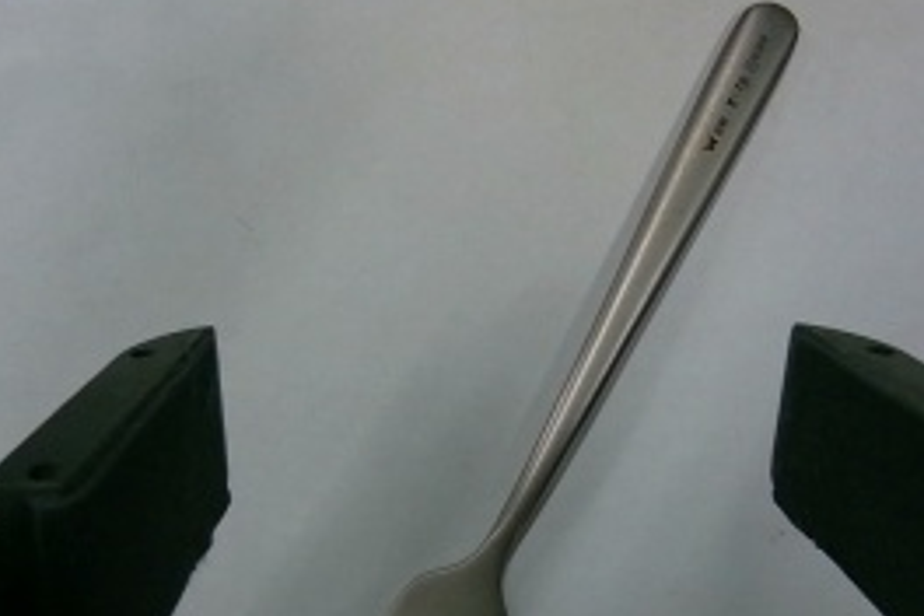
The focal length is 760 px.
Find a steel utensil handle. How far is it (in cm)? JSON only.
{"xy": [754, 57], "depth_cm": 15.9}
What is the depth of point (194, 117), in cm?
16.2
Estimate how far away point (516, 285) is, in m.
0.153
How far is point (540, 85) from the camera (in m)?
0.161
